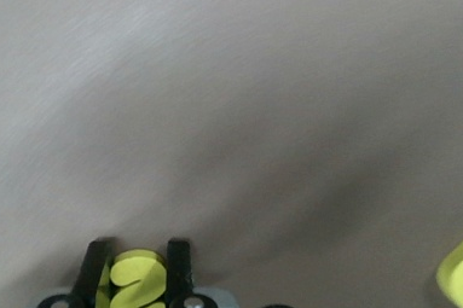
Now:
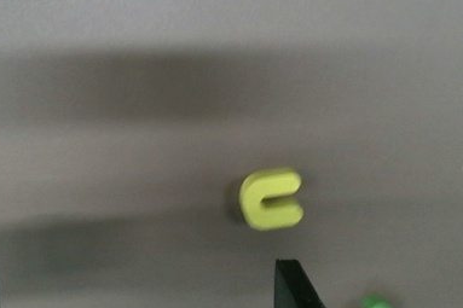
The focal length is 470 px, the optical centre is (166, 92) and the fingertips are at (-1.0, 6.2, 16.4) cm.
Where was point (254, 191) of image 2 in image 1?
[461, 276]
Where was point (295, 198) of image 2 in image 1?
out of view
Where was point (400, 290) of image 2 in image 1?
out of view
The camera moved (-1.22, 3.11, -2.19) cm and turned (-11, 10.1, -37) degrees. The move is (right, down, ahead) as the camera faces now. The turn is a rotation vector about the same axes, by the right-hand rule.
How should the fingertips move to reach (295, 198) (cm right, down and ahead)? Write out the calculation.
Match in image 1: out of view, so can't triangulate
Depth ~ 20.2 cm
Right of the camera = (x - centre x) * depth / focal length = (295 - 166) * 20.2 / 470 = 5.5 cm
Down from the camera = (y - centre y) * depth / focal length = (198 - 92) * 20.2 / 470 = 4.6 cm
From the fingertips = (right, down, depth) - fingertips = (5.5, 4.6, 20.2) - (-1.0, 6.2, 16.4) = (6.5, -1.6, 3.8) cm
Between the fingers? no
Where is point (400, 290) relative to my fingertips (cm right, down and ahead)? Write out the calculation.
Match in image 1: out of view, so can't triangulate
Depth ~ 21.5 cm
Right of the camera ~ 10.8 cm
Down from the camera ~ 9.2 cm
From the fingertips = (right, down, depth) - fingertips = (10.8, 9.2, 21.5) - (-1.0, 6.2, 16.4) = (11.8, 3.0, 5.1) cm
Between the fingers? no
